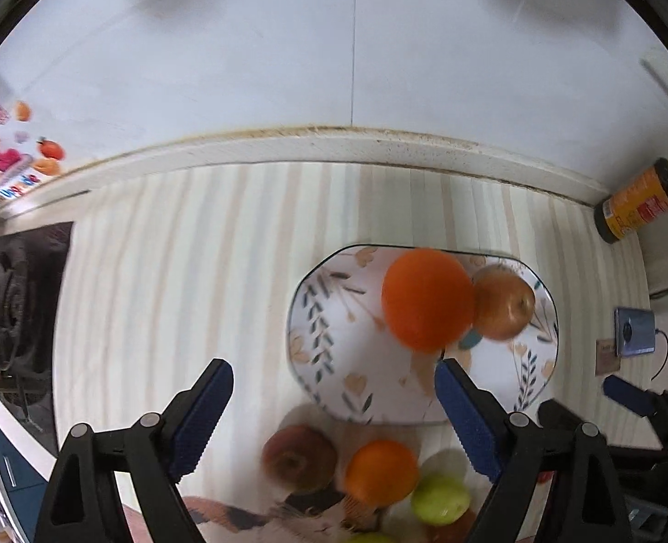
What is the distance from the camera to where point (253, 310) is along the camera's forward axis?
267mm

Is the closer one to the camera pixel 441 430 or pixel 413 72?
pixel 413 72

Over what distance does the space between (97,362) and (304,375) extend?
0.926ft

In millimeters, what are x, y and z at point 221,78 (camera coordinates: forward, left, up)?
(200, 103, 180)

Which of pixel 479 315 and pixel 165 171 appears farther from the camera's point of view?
pixel 165 171

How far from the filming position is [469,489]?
8.08 inches

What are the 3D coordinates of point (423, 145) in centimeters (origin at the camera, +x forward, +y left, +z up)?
(27.1, -9.6, 13.7)

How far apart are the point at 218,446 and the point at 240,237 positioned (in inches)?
8.77

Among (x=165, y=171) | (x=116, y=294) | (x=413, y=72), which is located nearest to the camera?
(x=413, y=72)

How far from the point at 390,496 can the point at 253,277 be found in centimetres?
24.3

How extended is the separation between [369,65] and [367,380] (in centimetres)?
27.7

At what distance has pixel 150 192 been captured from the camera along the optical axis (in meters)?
0.312

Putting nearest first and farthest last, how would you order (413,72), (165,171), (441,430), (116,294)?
(413,72)
(441,430)
(116,294)
(165,171)

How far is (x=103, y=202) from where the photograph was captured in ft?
1.029

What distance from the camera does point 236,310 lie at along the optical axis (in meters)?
0.267

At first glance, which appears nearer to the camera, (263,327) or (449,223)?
(263,327)

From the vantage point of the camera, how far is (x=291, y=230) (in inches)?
11.38

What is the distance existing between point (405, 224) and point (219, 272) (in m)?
0.203

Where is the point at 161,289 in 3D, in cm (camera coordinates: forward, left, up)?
(27.5, 19.6, -1.9)

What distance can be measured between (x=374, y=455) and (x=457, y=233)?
235 millimetres

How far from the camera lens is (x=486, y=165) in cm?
28.3

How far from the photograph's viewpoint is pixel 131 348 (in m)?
0.256

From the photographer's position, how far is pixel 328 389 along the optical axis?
8.93 inches
